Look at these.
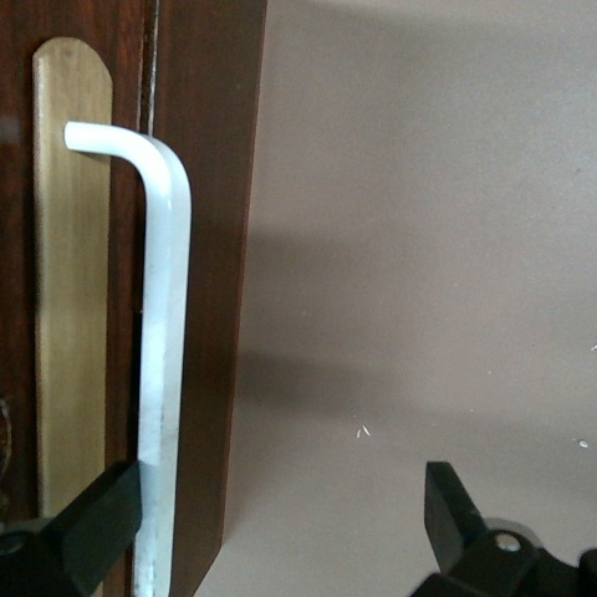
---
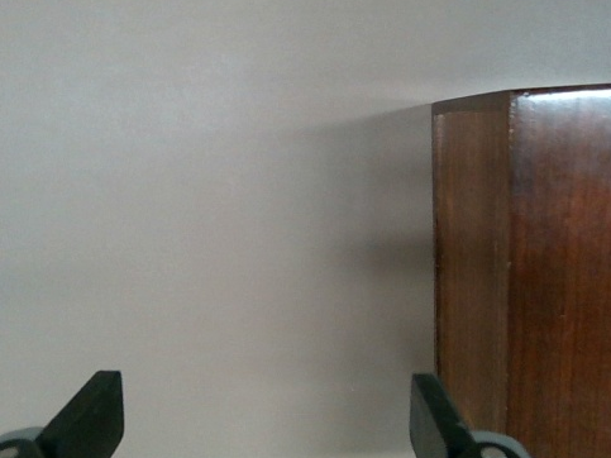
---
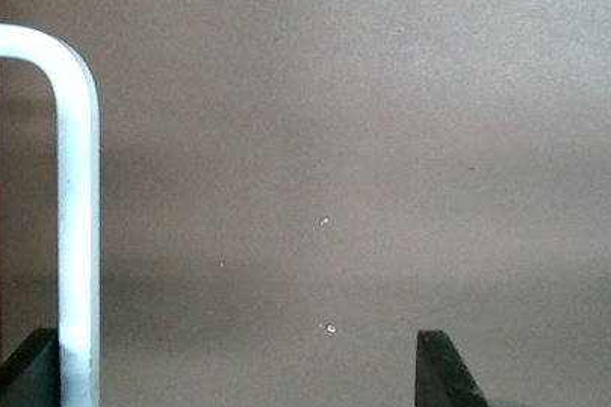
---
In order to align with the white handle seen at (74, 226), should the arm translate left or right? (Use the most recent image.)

Left for the white handle seen at (74, 226).

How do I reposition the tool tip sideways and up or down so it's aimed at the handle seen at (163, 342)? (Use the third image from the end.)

Slide 3.1 centimetres to the left and 5.4 centimetres up.

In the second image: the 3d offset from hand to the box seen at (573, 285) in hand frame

19.5 centimetres to the right, 0.0 centimetres up and 16.3 centimetres forward to reach the box seen at (573, 285).

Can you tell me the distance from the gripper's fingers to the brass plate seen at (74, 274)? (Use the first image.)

My estimate: 9.6 centimetres.

